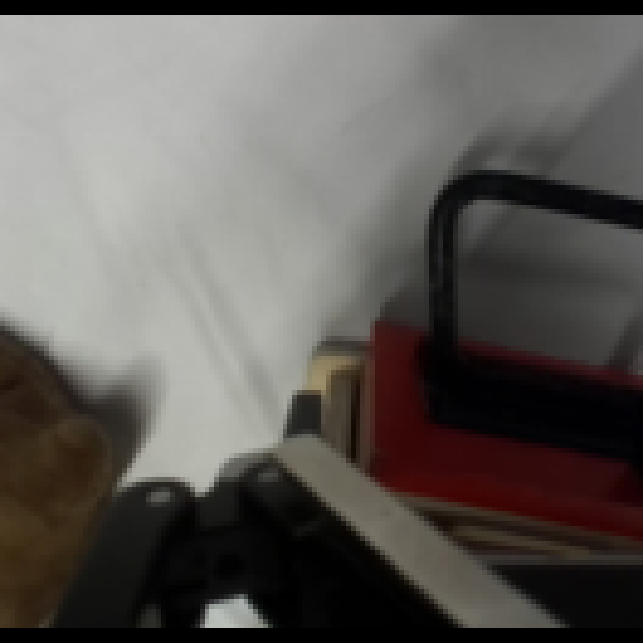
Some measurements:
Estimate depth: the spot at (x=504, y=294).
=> 8.7 in.
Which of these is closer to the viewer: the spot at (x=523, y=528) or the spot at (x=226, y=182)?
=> The spot at (x=523, y=528).
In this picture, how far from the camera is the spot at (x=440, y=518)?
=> 5.4 in.
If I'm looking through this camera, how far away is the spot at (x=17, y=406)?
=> 8.5 in.
